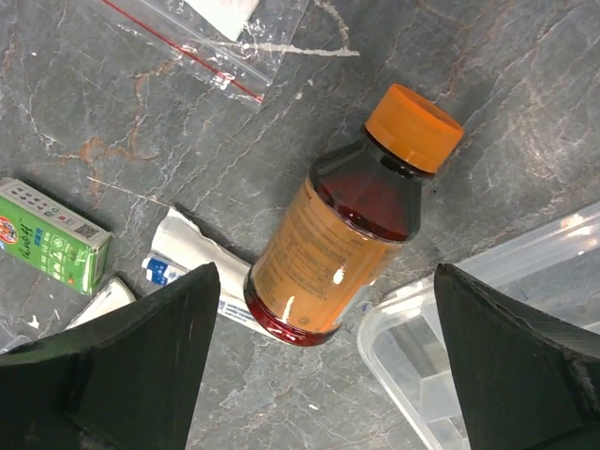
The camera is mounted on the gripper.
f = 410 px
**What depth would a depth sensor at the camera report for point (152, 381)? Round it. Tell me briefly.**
Looks like 10 centimeters.

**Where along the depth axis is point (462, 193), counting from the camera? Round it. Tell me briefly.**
Estimated at 16 centimeters.

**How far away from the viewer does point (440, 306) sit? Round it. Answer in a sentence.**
That's 14 centimeters.

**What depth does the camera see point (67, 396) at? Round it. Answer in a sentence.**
I'd estimate 7 centimeters.

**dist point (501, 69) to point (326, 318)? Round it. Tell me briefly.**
~11 centimeters

